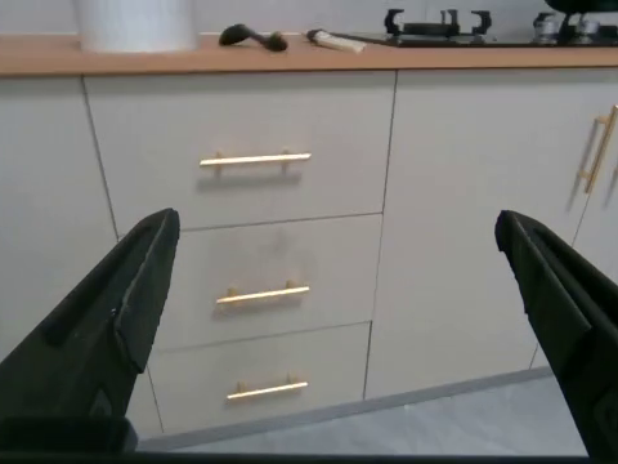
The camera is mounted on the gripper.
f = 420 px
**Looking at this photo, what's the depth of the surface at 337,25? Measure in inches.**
about 43 inches

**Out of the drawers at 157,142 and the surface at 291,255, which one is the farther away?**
the surface at 291,255

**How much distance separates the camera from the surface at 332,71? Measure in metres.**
about 0.59 metres

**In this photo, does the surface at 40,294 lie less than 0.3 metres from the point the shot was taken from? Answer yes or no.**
no

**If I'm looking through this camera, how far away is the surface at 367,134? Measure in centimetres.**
about 64 centimetres

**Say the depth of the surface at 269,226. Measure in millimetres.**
about 685 millimetres

